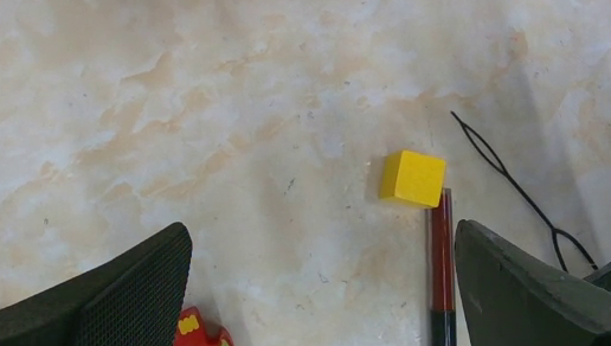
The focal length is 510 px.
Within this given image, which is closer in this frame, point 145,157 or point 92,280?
point 92,280

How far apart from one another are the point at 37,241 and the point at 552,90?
30.0cm

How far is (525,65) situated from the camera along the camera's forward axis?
1.009ft

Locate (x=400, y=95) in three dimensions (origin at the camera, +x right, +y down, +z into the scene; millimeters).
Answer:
(55, -44, 291)

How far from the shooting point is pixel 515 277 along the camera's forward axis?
0.10 metres

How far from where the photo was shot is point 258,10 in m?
0.28

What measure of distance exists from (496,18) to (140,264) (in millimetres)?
274

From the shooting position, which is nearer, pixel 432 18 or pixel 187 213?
pixel 187 213

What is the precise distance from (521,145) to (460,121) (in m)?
0.04

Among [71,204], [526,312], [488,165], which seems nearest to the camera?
[526,312]

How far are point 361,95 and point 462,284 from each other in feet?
0.55

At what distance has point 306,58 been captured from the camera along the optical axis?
0.28 meters

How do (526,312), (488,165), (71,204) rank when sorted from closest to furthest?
(526,312)
(71,204)
(488,165)

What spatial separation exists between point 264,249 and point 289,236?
15mm

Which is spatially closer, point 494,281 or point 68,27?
point 494,281

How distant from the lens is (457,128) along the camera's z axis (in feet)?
0.97

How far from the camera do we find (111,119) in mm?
262

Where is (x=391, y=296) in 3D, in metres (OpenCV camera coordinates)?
(0.047, 0.067, 0.278)

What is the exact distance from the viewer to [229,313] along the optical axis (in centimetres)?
26.2

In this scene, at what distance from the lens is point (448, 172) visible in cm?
29.1

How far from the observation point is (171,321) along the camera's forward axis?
0.13 m

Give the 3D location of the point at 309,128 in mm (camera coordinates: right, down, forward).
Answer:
(3, -24, 280)

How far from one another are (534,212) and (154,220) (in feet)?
0.70
